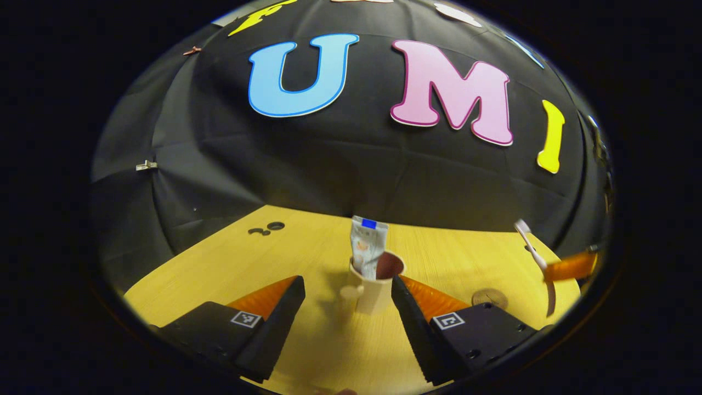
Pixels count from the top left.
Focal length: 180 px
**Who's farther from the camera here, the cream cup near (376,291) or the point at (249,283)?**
The point at (249,283), I'd say.

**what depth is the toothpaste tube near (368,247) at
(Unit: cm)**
Roughly 20.4 cm from the viewpoint.

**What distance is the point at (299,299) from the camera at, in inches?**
It's 4.9 in away.

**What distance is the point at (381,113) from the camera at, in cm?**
Somewhere near 36.3 cm.

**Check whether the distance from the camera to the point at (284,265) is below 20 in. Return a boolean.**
True

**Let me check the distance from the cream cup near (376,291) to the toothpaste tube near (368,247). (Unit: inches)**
Around 2.4 in, point to point.

